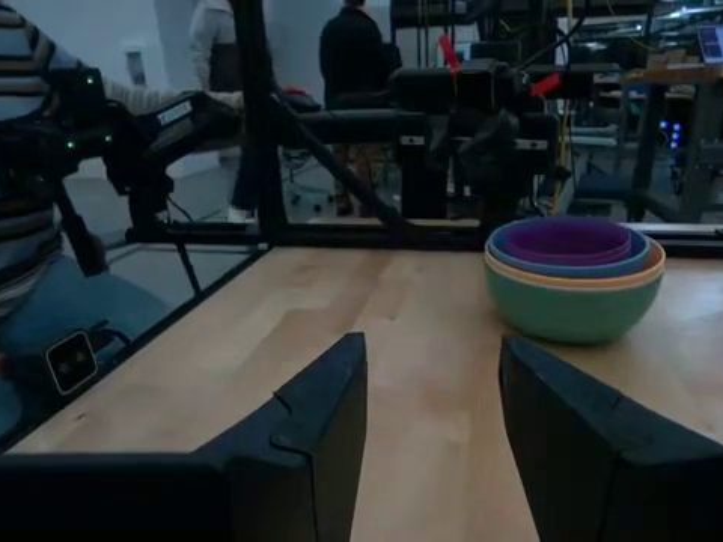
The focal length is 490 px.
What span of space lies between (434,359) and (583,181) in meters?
2.33

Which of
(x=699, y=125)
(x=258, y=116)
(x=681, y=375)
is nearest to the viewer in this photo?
(x=681, y=375)

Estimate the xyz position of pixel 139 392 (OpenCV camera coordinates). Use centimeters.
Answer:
(-19.2, 10.5, 43.1)

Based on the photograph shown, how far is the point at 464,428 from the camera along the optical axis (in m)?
0.36

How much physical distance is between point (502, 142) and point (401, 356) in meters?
0.25

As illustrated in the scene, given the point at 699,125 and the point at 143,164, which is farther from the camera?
the point at 699,125

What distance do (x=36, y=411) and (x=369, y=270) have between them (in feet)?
1.34

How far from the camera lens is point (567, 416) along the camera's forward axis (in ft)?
0.23

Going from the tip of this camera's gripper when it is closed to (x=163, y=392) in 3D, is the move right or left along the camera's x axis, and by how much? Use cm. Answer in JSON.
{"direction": "left", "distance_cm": 18.6}

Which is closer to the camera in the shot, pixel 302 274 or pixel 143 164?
pixel 302 274

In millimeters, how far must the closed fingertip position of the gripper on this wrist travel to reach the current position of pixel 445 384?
320

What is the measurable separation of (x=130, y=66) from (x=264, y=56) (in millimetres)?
5111

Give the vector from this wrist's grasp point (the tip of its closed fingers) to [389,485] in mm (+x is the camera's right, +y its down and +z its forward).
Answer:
(3, 119, 205)

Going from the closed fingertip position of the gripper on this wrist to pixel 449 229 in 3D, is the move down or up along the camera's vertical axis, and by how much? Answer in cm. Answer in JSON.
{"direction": "up", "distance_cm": 8.4}

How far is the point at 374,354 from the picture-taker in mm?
469

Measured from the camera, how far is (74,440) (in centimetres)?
37.3

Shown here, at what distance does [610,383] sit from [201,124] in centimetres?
71.8

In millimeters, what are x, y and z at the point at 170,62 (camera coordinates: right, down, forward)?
(-1966, -2159, 5140)

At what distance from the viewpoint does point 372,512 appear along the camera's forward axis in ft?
0.96

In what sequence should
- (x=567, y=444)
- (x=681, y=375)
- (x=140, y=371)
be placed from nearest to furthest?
(x=567, y=444) → (x=681, y=375) → (x=140, y=371)

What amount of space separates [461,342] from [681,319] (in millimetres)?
239

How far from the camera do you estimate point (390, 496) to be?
30.5cm

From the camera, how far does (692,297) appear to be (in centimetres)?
54.6

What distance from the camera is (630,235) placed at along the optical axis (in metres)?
0.46

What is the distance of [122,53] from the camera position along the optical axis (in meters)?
4.94

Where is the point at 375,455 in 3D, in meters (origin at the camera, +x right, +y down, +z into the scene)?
(0.010, 0.129, 0.341)

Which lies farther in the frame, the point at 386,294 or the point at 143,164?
the point at 143,164
